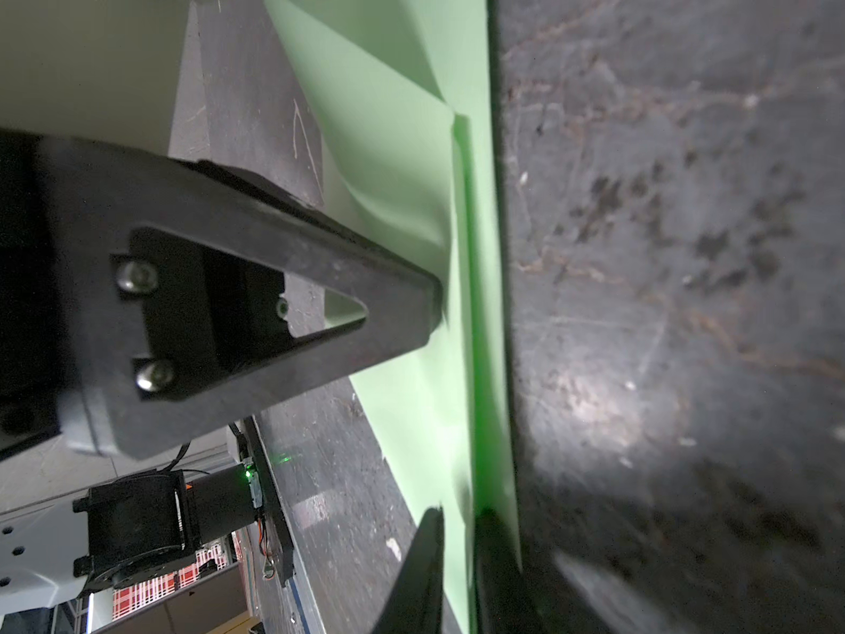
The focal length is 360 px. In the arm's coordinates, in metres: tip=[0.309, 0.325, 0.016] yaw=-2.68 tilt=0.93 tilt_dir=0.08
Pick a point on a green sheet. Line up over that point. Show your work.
Green sheet: at (420, 89)
Going straight down, the gripper lands at: (467, 519)
Offset right in the picture: about -0.010 m
Offset up in the picture: about 0.101 m
Picture right, in the arm's axes = (cos(yaw), sin(yaw)) = (cos(-2.68), sin(-2.68)) = (-0.895, -0.445)
Picture up, in the arm's axes = (-sin(yaw), cos(yaw)) = (0.445, -0.895)
Move = offset right * picture right + offset up * picture up = -0.010 * (-0.895, -0.445) + 0.101 * (0.445, -0.895) = (0.054, -0.086) m
New position = tip + move = (0.309, 0.325) + (0.054, -0.086) = (0.363, 0.239) m
Length of the move = sqrt(0.054^2 + (-0.086)^2) = 0.102 m
Lined up before moving (within 0.02 m)? 0.102 >= 0.02, so no
